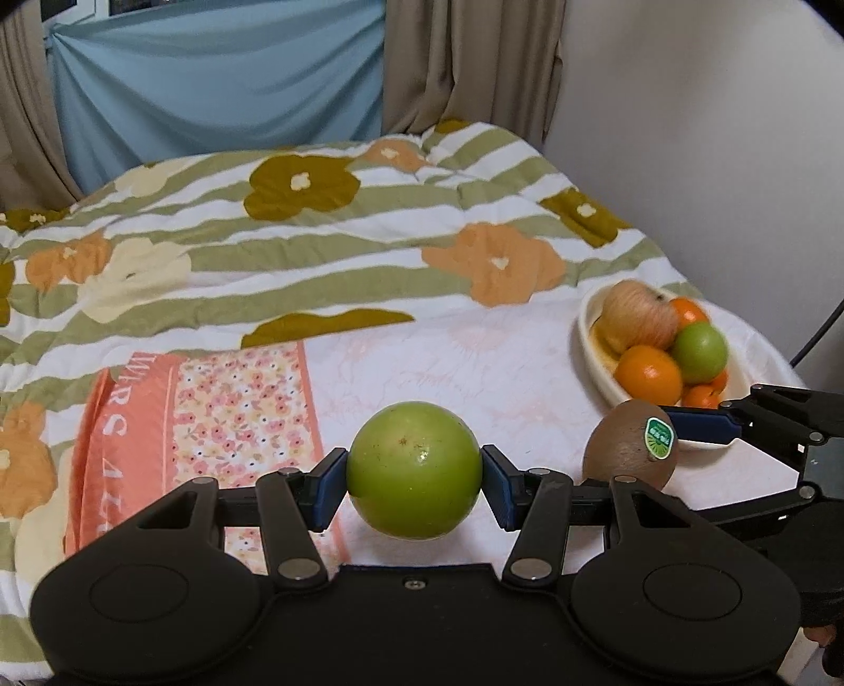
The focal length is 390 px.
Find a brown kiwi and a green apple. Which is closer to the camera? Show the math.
Brown kiwi: pixel (616, 448), depth ≈ 15.9 cm
Green apple: pixel (414, 460), depth ≈ 12.9 cm
Compare the depths: 12.9 < 15.9
Closer to the camera: green apple
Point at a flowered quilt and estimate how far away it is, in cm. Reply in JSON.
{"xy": [200, 256], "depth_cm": 61.7}
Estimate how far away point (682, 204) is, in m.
0.84
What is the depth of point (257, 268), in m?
0.64
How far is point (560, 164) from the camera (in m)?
1.25
